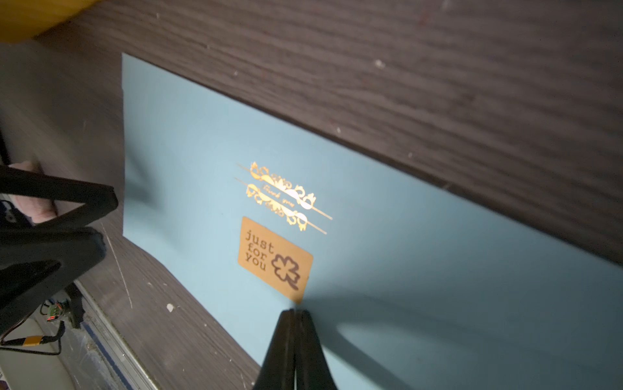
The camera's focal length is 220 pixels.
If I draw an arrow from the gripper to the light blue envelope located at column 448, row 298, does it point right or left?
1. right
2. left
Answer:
1.
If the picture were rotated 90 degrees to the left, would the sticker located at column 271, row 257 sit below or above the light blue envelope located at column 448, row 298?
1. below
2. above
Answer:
1.
